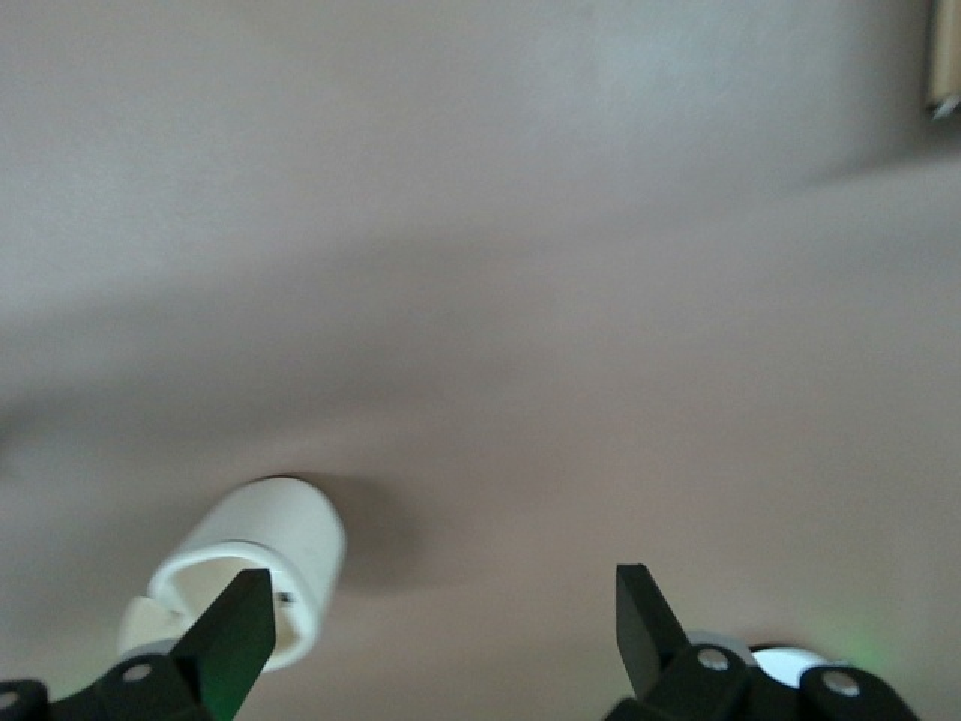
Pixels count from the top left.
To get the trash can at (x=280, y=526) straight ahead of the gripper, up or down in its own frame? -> down
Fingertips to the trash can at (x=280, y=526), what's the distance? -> ~40.9 cm
